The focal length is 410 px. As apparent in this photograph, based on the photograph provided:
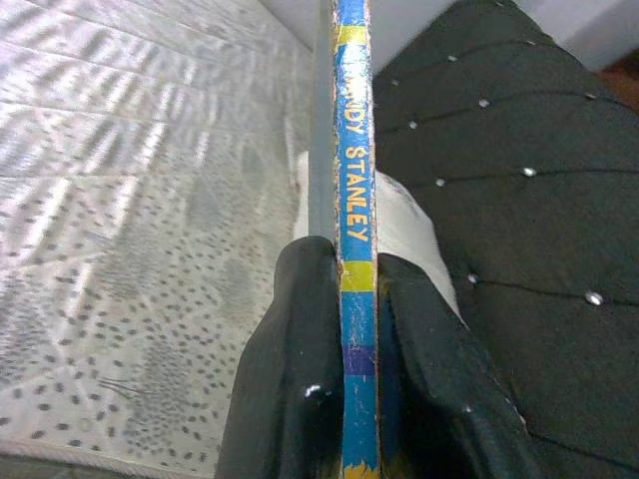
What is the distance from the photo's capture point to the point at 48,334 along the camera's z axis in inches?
14.47

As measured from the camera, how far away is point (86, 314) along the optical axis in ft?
1.313

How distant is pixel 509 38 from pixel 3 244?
1.183 m

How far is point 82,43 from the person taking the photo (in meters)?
0.602

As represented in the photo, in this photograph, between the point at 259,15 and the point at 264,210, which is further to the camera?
the point at 259,15

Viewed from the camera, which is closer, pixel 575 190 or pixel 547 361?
pixel 547 361

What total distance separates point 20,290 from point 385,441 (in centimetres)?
41.4

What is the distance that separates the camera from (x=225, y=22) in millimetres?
1020

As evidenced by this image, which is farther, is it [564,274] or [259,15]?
[259,15]

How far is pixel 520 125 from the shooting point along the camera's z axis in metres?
0.909

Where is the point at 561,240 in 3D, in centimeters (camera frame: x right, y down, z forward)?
(42.7, 0.3, 72.9)

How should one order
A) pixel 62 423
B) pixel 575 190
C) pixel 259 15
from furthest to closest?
pixel 259 15
pixel 575 190
pixel 62 423

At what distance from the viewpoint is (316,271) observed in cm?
8.2

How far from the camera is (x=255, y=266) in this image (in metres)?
0.632

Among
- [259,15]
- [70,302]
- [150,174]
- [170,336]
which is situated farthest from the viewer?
[259,15]

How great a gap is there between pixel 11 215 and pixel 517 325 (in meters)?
0.743

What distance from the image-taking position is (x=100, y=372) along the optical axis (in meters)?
0.383

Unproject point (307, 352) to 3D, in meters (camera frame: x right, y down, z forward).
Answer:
(-0.003, 0.017, 0.061)

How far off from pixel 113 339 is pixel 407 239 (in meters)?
0.472

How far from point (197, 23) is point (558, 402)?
101.8cm

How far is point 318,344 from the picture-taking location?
0.062 metres

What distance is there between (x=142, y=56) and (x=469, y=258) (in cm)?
72.8

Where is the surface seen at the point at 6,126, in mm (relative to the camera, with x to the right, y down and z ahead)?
(-348, -124, 444)
